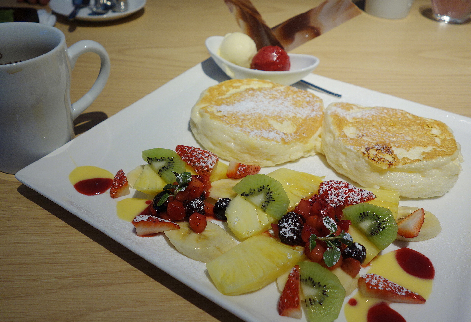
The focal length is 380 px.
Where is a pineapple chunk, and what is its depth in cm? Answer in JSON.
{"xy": [252, 265], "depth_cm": 20.7}
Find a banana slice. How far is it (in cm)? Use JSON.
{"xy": [201, 241], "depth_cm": 22.1}
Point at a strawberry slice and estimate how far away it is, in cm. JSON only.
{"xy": [386, 290], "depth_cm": 20.2}
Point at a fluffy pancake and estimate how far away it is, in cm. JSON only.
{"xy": [391, 150], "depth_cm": 27.9}
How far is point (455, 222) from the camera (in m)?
0.256
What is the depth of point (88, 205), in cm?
24.6
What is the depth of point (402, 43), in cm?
52.3
